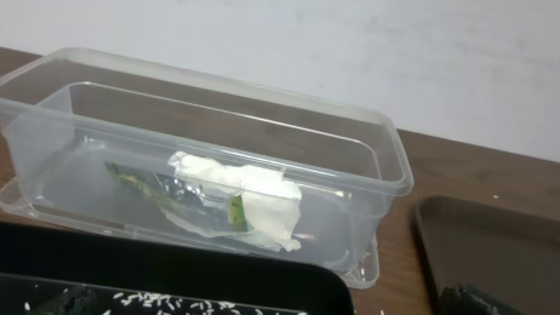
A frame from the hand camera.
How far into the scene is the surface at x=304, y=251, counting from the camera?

About 323 mm

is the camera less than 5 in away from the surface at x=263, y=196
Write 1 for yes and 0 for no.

0

